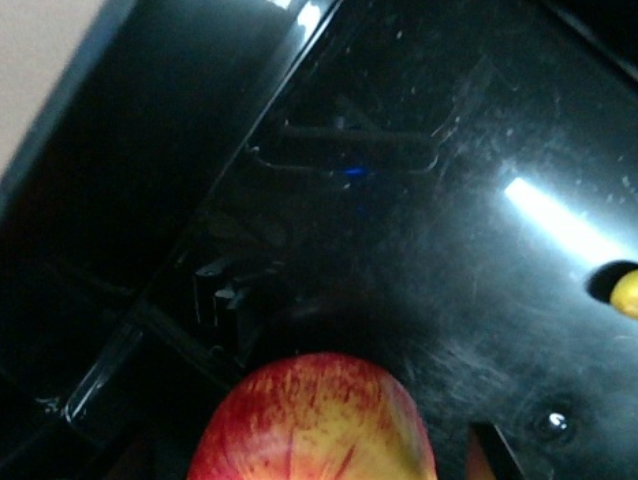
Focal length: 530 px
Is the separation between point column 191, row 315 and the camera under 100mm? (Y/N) N.
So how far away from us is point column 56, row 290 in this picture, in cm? ~12.5cm.
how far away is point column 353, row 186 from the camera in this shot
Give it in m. ~0.180m.
